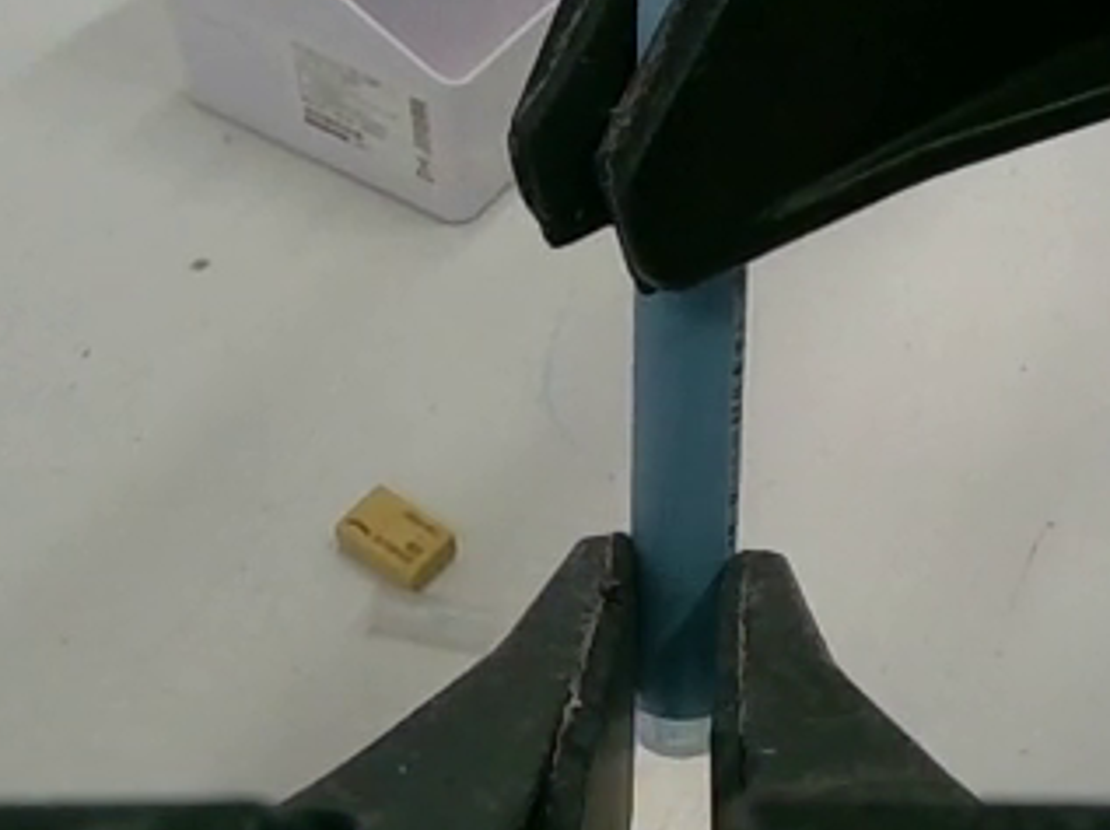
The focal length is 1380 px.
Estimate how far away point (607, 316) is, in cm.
52.6
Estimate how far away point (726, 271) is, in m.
0.125
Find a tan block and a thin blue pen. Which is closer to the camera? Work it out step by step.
Tan block: pixel (393, 537), depth ≈ 44.0 cm
Thin blue pen: pixel (688, 397), depth ≈ 13.6 cm
Depths: 13.6 < 44.0
Closer: thin blue pen
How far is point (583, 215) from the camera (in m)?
0.132
